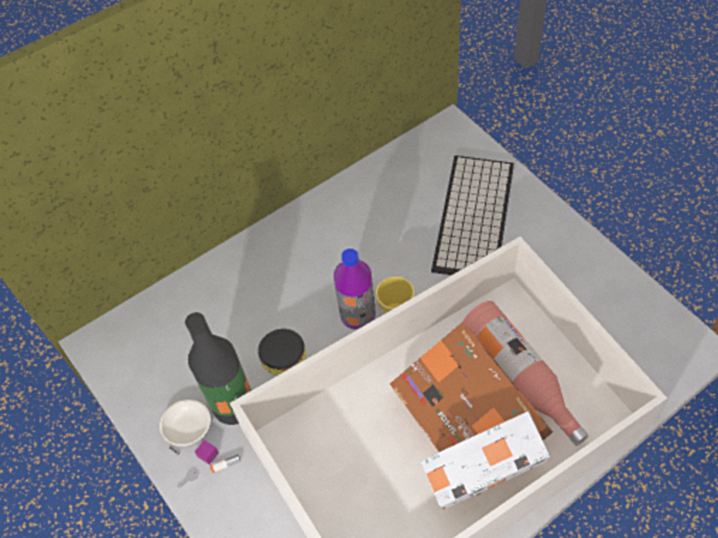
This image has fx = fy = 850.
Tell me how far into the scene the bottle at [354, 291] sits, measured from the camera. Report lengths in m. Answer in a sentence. The estimated depth of the bottle at [354, 291] from the camera is 1.51 metres.
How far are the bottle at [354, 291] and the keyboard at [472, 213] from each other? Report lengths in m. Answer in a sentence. The keyboard at [472, 213] lies at a distance from the bottle at [354, 291] of about 0.36 metres.
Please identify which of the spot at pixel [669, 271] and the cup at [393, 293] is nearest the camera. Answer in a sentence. Between the spot at pixel [669, 271] and the cup at [393, 293], the one that comes first in depth is the cup at [393, 293].
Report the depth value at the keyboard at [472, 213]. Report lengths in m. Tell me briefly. The keyboard at [472, 213] is at a depth of 1.73 metres.
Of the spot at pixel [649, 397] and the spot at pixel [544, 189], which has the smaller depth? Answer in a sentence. Between the spot at pixel [649, 397] and the spot at pixel [544, 189], the one that comes first in depth is the spot at pixel [649, 397].
